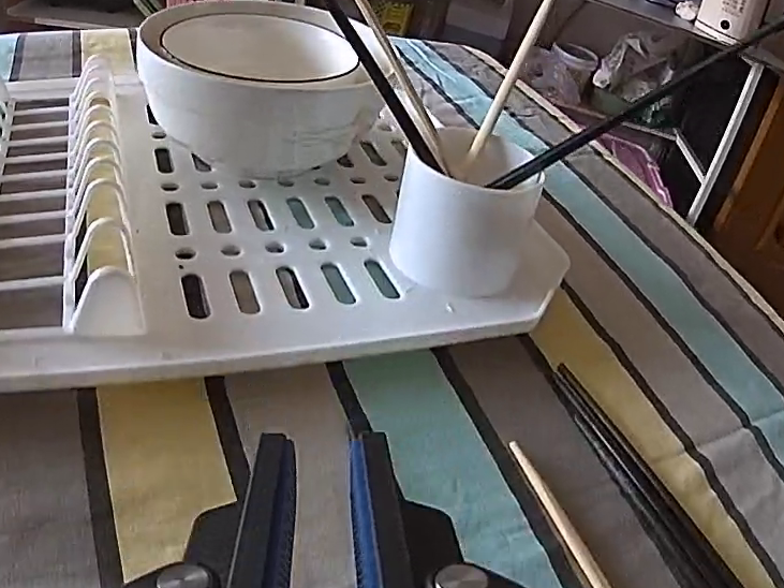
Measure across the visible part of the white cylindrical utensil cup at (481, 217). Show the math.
True span ≈ 6.4 cm
Edges: (399, 199), (530, 228)
Apparent span = sqrt((530 - 399)^2 + (228 - 199)^2) = 134 px
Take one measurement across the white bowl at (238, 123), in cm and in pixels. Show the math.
True span ≈ 12.7 cm
Edges: (136, 60), (353, 141)
Apparent span = sqrt((353 - 136)^2 + (141 - 60)^2) = 232 px
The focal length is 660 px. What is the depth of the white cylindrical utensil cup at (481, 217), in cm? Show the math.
Distance = focal length * true span / apparent span = 660 * 6.4 / 134 = 31.5 cm
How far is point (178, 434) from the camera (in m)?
0.24
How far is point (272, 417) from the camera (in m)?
0.26
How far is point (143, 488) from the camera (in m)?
0.22
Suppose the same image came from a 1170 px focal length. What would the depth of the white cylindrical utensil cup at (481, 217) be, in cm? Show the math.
Distance = focal length * true span / apparent span = 1170 * 6.4 / 134 = 55.9 cm
